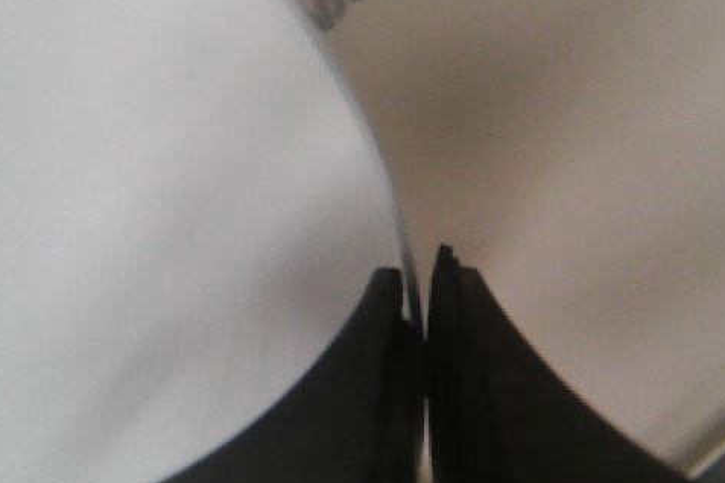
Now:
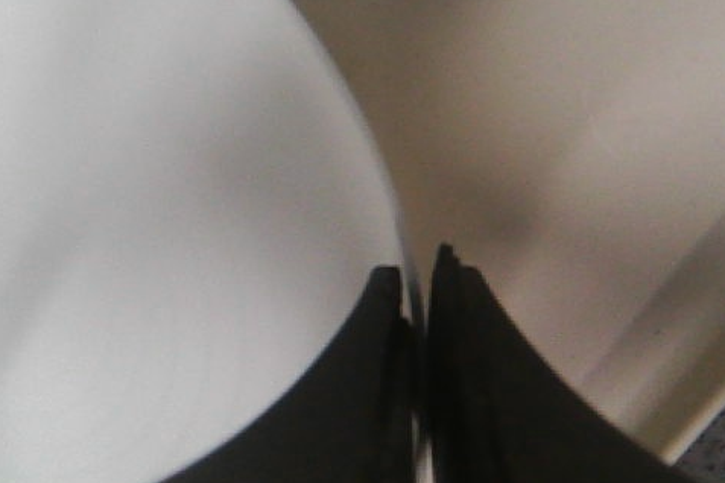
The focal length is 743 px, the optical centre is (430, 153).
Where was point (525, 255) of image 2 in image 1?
out of view
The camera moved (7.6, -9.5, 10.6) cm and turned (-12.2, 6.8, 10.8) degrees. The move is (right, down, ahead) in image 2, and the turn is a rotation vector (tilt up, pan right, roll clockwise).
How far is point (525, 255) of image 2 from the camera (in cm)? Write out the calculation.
Match in image 1: out of view, so can't triangulate
Estimated depth ≈ 14.9 cm
